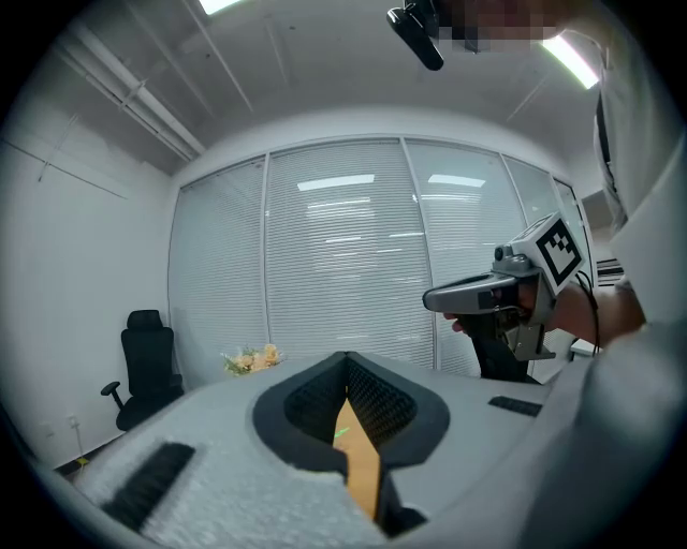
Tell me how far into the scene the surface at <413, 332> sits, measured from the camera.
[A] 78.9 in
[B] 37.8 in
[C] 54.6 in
[B]

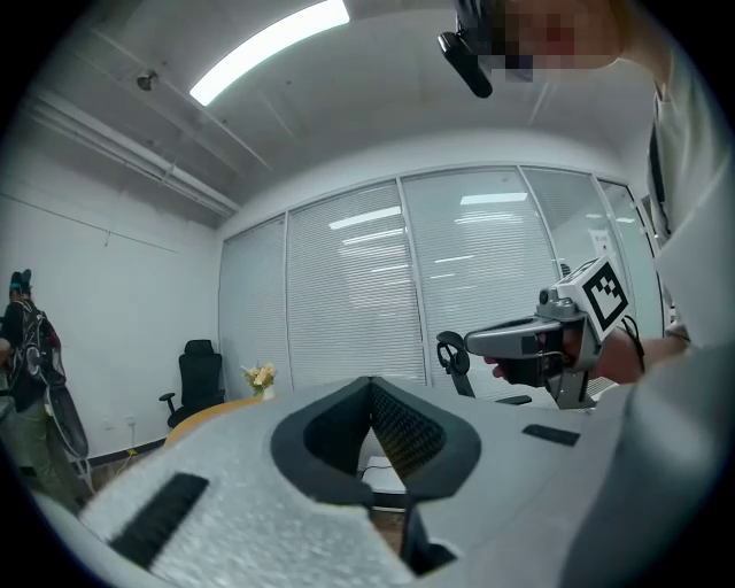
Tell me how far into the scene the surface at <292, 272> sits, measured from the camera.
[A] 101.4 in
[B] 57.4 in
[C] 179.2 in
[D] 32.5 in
[B]

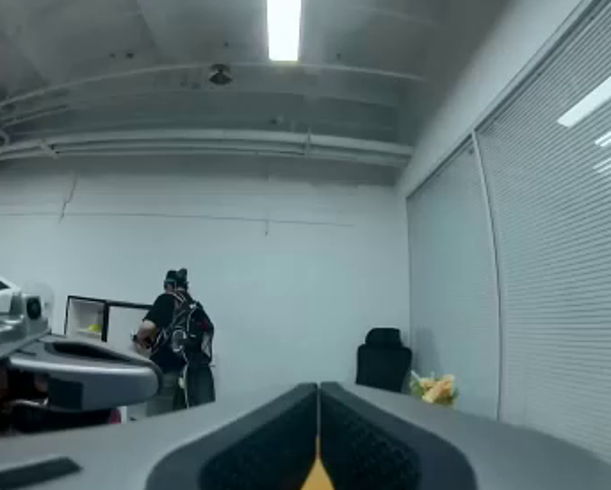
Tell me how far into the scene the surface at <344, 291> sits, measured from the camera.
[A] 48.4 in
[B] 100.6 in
[B]

